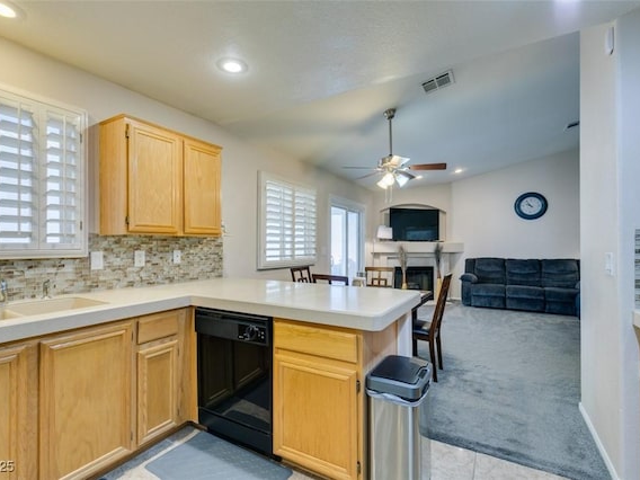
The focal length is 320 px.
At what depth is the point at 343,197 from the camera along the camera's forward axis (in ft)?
19.3

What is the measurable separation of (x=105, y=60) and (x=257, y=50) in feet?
3.20

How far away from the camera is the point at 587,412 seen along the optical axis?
2.28 meters

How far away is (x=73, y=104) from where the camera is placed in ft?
6.70

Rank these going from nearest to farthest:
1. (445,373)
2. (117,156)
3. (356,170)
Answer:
(117,156) < (445,373) < (356,170)

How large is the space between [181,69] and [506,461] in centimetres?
314

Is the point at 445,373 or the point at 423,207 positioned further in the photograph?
the point at 423,207

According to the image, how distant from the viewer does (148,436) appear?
6.06 feet

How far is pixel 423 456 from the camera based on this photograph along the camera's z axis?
1575mm

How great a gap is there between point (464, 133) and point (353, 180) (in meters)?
2.29

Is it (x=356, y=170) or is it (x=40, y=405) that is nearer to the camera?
(x=40, y=405)

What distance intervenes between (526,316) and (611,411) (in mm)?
4291

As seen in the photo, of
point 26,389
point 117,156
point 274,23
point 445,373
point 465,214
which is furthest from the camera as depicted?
point 465,214

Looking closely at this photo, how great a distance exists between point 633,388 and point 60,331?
2758 millimetres

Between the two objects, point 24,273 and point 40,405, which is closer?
point 40,405

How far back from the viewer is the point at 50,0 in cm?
147

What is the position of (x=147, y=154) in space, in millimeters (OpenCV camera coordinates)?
(-1196, -587, 2177)

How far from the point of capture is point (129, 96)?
2365 mm

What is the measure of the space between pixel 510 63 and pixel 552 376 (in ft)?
9.45

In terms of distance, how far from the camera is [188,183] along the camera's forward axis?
97.1 inches

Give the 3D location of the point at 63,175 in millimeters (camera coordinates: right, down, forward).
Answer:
(-1619, -409, 1975)

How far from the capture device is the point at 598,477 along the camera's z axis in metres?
1.74

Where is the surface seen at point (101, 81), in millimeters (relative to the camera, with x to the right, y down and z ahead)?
(-1526, -1106, 2195)
